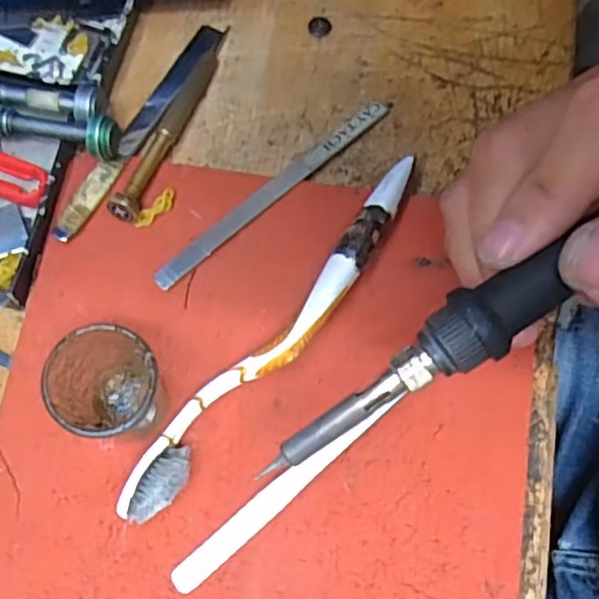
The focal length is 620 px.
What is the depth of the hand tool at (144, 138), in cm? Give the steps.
Edge pixels: (227, 29), (64, 242)
Actual size parallel to the image plane: about 11.9 cm
Size in the image = sqrt((227 - 64)^2 + (242 - 29)^2) = 268 px
Depth = focal length * actual size / size in the image = 620 * 11.9 / 268 = 27.5 cm
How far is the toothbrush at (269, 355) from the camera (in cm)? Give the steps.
Edge pixels: (410, 178), (117, 515)
Actual size parallel to the image plane: about 17.3 cm
Size in the image = sqrt((410 - 117)^2 + (515 - 178)^2) = 447 px
Depth = focal length * actual size / size in the image = 620 * 17.3 / 447 = 24.0 cm
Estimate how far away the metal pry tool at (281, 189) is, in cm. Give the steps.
Edge pixels: (155, 284), (385, 103)
Actual size parallel to the image plane: about 12.5 cm
Size in the image = sqrt((385 - 155)^2 + (284 - 103)^2) = 293 px
Depth = focal length * actual size / size in the image = 620 * 12.5 / 293 = 26.5 cm
